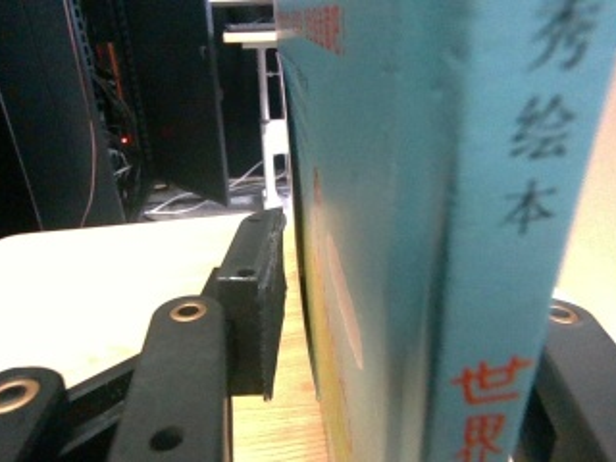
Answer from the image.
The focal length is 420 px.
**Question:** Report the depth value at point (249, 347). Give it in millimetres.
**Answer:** Approximately 78 mm.

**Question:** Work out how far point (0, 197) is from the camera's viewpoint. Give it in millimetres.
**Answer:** About 1240 mm.

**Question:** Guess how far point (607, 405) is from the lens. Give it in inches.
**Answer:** It's 2.1 in away.

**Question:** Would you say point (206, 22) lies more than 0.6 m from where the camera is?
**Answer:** Yes

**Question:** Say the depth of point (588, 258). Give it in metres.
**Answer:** I'd estimate 0.286 m.

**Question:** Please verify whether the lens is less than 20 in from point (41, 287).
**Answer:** Yes

